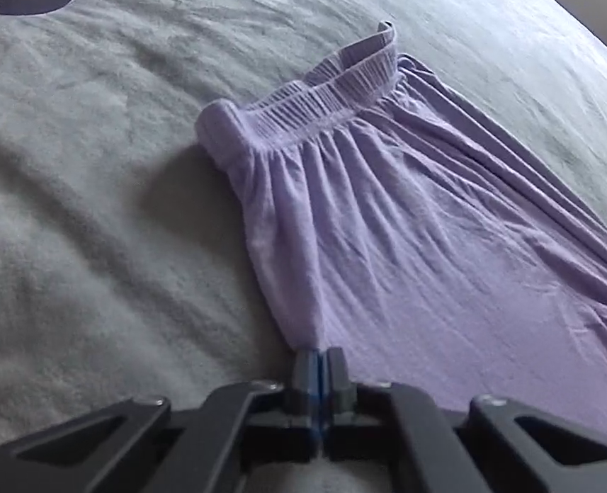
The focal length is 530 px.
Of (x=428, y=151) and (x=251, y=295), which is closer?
(x=251, y=295)

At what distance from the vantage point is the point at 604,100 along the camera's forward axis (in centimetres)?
73.6

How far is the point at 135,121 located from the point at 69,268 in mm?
80

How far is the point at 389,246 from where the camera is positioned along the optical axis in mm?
223

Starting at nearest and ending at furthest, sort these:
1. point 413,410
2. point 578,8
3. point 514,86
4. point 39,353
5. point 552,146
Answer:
point 413,410, point 39,353, point 552,146, point 514,86, point 578,8

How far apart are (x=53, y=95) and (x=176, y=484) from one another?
17.4 centimetres

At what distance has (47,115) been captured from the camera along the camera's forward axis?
0.180 metres

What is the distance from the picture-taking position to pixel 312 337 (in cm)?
16.8

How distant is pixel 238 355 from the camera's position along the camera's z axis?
0.161 meters

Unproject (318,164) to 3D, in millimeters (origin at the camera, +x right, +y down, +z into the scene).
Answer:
(6, -36, 231)

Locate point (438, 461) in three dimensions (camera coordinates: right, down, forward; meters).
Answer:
(0.021, 0.035, 0.078)

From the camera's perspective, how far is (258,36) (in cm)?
29.1

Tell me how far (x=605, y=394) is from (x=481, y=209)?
0.124 m

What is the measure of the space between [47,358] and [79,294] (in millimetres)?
24

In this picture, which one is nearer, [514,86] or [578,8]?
[514,86]

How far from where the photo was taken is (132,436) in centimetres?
7.9

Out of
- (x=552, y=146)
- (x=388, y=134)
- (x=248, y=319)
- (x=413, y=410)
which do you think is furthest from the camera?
(x=552, y=146)

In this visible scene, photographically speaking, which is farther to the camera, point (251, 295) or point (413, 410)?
point (251, 295)

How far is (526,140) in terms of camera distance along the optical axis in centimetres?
41.2

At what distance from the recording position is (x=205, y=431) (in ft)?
0.275

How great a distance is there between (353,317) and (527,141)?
301 mm

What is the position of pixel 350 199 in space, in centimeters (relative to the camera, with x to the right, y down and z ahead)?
(2.0, -2.0, 22.8)

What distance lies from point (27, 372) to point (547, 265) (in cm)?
27.2
